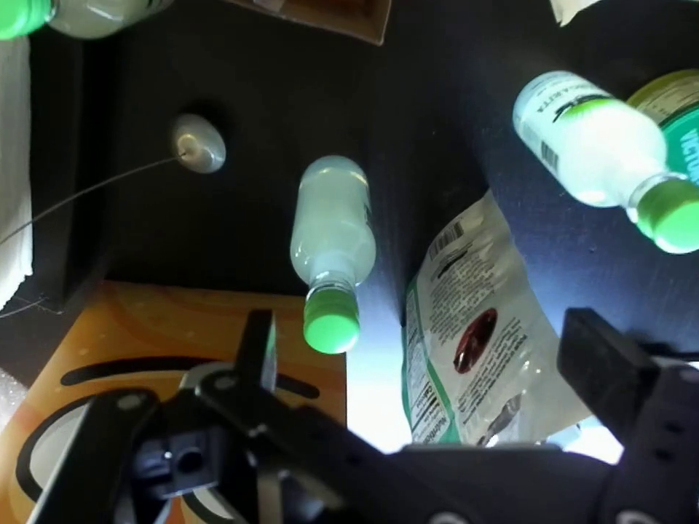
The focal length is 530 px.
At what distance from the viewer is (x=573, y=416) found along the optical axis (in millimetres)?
208

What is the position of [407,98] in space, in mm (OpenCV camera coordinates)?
(37, -106, 349)

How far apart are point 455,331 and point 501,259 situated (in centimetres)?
4.8

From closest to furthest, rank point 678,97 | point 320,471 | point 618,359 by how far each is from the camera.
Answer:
point 320,471 → point 618,359 → point 678,97

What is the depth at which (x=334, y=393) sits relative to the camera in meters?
0.338

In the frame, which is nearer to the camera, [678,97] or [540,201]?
[678,97]

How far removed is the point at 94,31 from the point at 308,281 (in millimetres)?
149

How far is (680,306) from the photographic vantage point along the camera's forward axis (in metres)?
0.444

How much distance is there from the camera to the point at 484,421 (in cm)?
25.8

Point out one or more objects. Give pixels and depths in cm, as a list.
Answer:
- foil pouch (492, 327): 27.6 cm

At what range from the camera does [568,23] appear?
32.9 cm

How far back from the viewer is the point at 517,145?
0.368 metres

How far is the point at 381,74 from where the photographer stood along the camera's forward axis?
1.118ft

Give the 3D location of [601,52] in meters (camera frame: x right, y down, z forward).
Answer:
(0.155, -0.129, 0.339)

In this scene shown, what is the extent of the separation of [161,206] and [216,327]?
9.9 centimetres

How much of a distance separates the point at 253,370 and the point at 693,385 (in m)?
0.095

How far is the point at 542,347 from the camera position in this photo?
9.23 inches

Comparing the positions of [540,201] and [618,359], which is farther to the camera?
[540,201]
